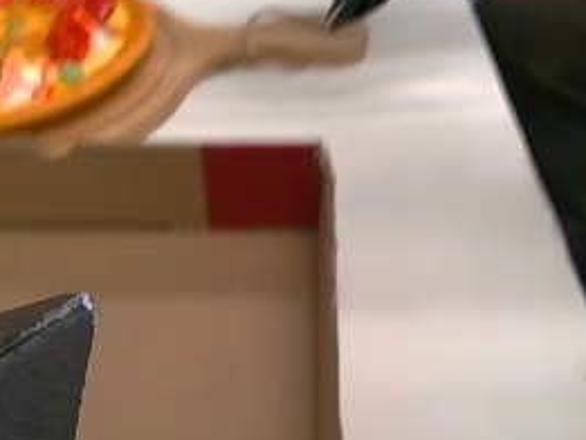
Operator: How far away from the viewer does the spot at pixel [93, 196] sit, in inches?
Robot: 14.0in.
Operator: Estimate how far from the lens the spot at pixel [122, 39] is. Give it in inches.
Robot: 18.2in.
Operator: What is the distance between the camera and the spot at pixel [497, 299], in inches?
Robot: 13.5in.
Operator: Give me the range from the camera to the spot at pixel [239, 61]. Give it in inches.
Robot: 18.9in.
Operator: Depth estimate for the spot at pixel [198, 151], please. Give it in inches.
Robot: 13.4in.
Operator: Is the spot at pixel [25, 120] more remote from the camera than the spot at pixel [180, 37]?
Robot: No.
Operator: Estimate the true distance between the spot at pixel [180, 37] and the spot at pixel [497, 299]. Give it in inches.
Robot: 9.5in.
Operator: Judging from the image, how far is the spot at pixel [122, 39] from the spot at pixel [93, 196], in inches?
Robot: 5.4in.
